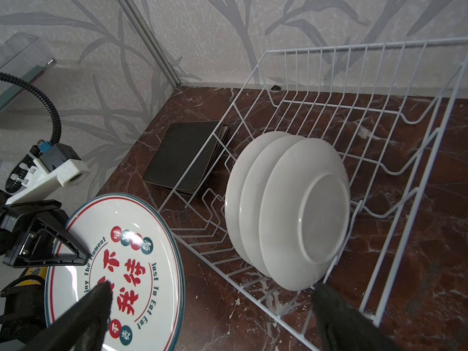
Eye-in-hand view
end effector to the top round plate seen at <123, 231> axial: 5.4 in.
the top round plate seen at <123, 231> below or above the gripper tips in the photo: Above.
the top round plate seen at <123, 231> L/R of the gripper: Left.
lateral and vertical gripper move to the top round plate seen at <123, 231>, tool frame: Left 4.1 in, down 3.3 in.
